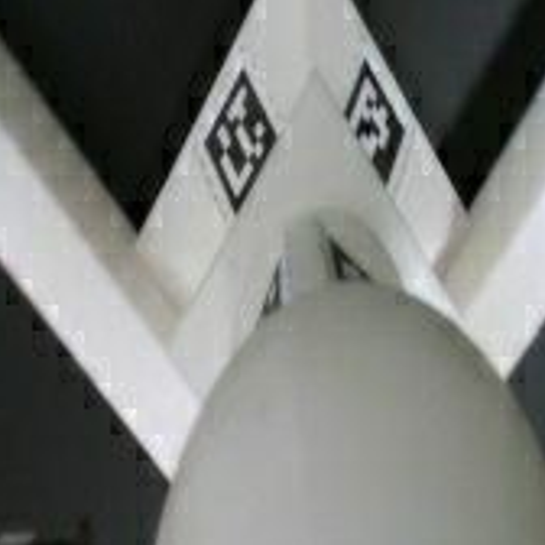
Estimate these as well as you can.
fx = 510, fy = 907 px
If I'm looking through this camera, how far away is the point at [95, 488] (millimeters)? A rough figure will do.
approximately 212 mm

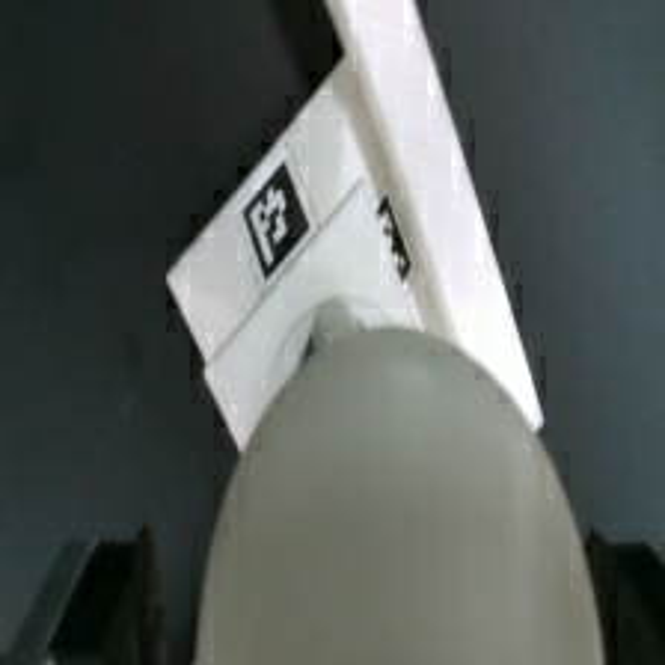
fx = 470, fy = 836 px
If I'm looking through this camera, how far away is the point at [417, 126] (millimeters)? A rough figure will do.
approximately 163 mm

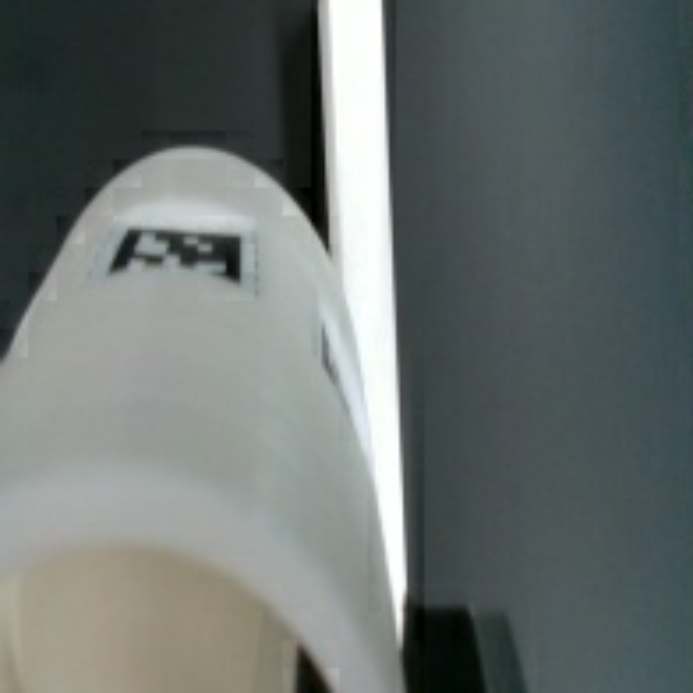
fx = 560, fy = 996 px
If I'm looking through this camera, how far away is the point at [461, 408] (millimeters)? A rough figure will do.
approximately 253 mm

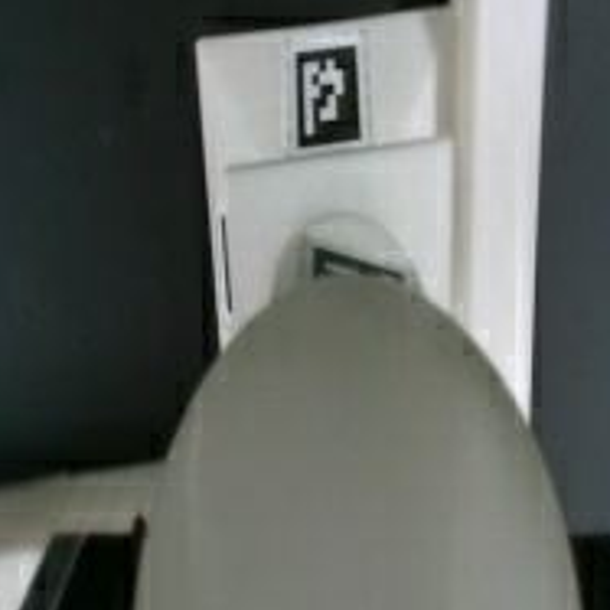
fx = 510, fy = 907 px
If I'm looking through this camera, how far away is the point at [461, 106] (millimeters)? A rough figure will do.
approximately 164 mm

